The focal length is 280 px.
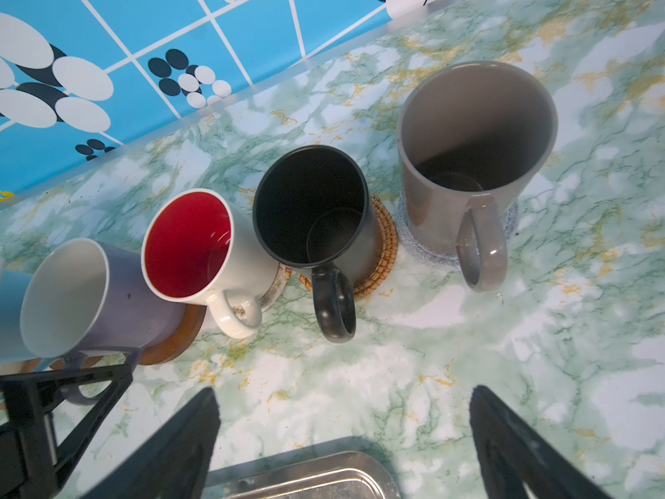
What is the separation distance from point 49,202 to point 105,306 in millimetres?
333

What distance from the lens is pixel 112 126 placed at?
0.413 m

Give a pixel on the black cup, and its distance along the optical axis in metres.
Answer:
(314, 207), 0.258 metres

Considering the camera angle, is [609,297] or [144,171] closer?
[609,297]

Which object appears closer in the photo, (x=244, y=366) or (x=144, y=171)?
(x=244, y=366)

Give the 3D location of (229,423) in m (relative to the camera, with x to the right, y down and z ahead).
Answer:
(-0.094, 0.151, 0.265)

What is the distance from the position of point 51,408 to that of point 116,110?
1.217ft

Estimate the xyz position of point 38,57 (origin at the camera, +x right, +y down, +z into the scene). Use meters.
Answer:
(-0.331, -0.203, 0.323)

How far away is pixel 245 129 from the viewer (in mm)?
352

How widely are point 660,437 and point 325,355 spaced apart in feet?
0.783

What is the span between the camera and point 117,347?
0.241m

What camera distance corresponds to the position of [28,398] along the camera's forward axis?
0.527 ft

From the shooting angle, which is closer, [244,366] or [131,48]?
[244,366]

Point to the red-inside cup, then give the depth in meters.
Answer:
(198, 246), 0.268 meters

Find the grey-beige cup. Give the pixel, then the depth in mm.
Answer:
[470,146], 211 mm

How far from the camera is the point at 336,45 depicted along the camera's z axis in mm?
374

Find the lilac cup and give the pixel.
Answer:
(94, 297)

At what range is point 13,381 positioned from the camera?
0.540 ft

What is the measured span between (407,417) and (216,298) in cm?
17.4

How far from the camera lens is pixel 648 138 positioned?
0.738ft

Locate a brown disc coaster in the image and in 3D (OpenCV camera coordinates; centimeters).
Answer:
(180, 341), at (-15.2, 8.7, 28.8)

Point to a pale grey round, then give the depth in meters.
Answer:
[431, 255], 0.245 meters

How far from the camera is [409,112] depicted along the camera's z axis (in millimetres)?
165
